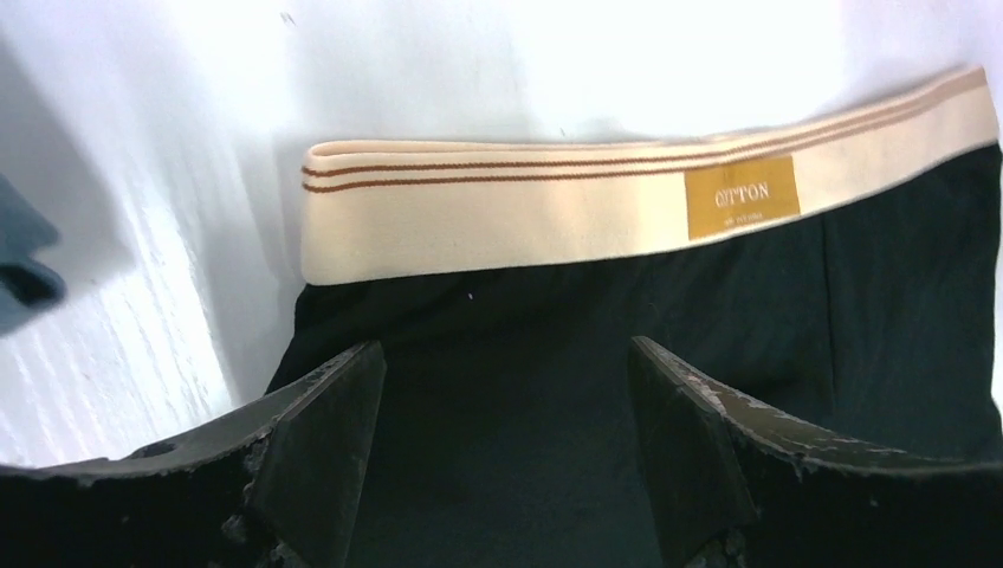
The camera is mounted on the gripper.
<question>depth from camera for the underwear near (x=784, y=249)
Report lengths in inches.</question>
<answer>About 7.7 inches from the camera.</answer>
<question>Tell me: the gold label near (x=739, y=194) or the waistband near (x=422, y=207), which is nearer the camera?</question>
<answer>It's the waistband.</answer>
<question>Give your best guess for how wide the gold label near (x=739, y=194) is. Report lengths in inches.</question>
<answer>0.9 inches wide.</answer>
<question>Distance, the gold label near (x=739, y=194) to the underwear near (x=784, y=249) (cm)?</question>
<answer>It's about 3.2 centimeters.</answer>
